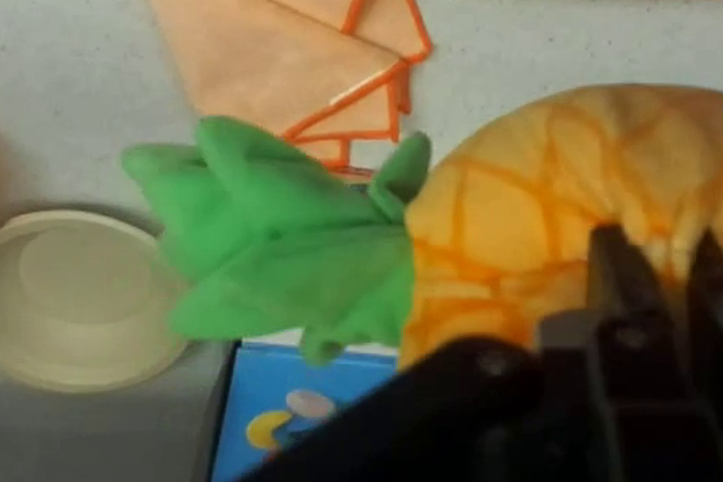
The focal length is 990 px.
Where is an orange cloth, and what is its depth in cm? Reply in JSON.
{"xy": [291, 29], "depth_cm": 57.2}
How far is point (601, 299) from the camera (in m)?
0.15
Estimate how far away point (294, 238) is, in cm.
19.9
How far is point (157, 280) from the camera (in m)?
0.67
